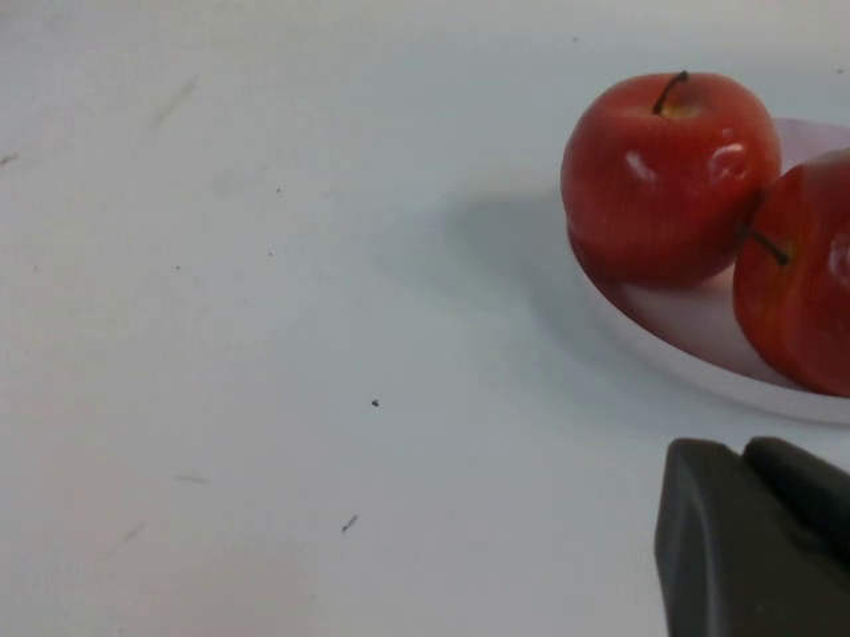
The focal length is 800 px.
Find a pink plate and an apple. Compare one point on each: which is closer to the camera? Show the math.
Pink plate: pixel (685, 332), depth ≈ 30.8 cm
Apple: pixel (671, 165), depth ≈ 27.8 cm
Depths: 27.8 < 30.8
Closer to the camera: apple
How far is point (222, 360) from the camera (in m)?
0.316
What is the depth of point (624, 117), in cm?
29.3
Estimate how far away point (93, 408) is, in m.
0.300
